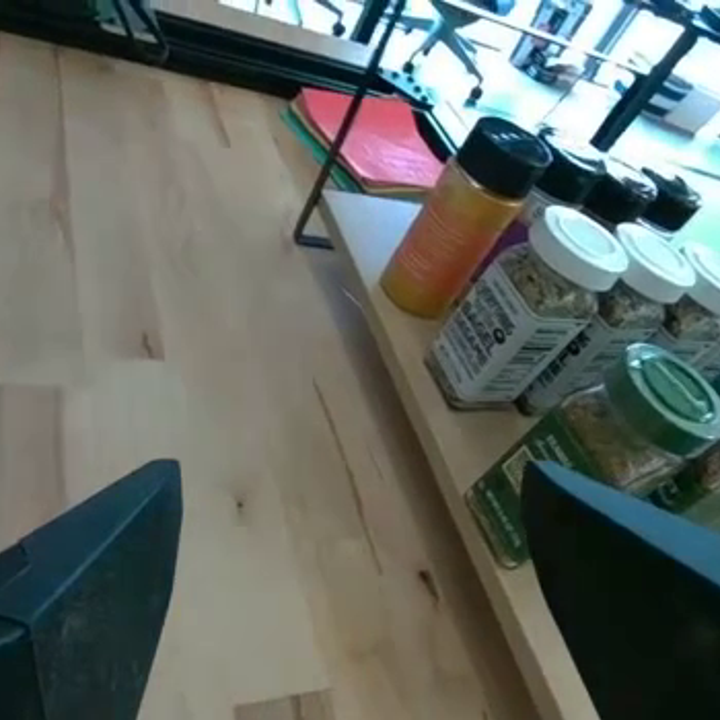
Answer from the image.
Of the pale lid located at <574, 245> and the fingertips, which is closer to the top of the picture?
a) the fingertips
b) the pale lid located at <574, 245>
b
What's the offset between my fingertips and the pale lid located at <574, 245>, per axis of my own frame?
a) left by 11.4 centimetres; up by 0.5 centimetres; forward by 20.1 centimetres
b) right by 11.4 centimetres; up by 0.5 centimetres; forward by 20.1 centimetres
b
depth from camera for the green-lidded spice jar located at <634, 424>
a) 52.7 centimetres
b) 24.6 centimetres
b
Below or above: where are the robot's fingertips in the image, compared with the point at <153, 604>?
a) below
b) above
b
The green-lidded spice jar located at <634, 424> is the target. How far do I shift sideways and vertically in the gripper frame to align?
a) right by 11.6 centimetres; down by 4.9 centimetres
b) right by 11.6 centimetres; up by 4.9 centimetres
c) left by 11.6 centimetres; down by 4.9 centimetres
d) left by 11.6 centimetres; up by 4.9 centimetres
a
